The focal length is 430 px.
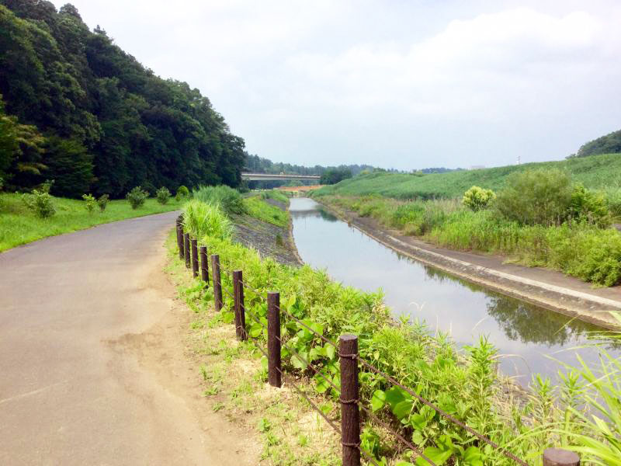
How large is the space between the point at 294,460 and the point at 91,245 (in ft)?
42.4

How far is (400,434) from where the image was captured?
12.4ft

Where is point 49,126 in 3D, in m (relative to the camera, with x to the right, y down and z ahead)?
(-20.89, -8.47, 34.44)

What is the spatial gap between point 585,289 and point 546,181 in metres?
6.72

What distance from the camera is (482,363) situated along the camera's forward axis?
336cm

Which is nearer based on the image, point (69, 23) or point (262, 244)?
point (262, 244)

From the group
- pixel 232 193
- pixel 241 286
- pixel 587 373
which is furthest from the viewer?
pixel 232 193

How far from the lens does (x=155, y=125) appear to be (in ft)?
176

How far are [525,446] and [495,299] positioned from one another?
987cm

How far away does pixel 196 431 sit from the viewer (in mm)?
4016

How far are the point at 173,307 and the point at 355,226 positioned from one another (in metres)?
27.4

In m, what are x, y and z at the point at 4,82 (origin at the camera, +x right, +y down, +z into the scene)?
(-22.34, -10.96, 31.42)

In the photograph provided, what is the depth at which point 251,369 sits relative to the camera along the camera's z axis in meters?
5.31

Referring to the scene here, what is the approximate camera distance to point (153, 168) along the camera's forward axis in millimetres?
50406

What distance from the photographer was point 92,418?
4148 mm

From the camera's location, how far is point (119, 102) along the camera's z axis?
47281 mm

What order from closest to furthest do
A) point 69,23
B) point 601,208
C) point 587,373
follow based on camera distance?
point 587,373, point 601,208, point 69,23

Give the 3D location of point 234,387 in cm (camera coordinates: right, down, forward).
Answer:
(-86, 174, 488)

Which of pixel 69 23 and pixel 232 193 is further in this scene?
pixel 69 23

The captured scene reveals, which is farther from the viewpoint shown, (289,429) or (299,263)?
(299,263)

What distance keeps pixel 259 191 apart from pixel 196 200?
199 ft

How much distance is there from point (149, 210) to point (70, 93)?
14965 mm

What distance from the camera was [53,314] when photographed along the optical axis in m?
7.26
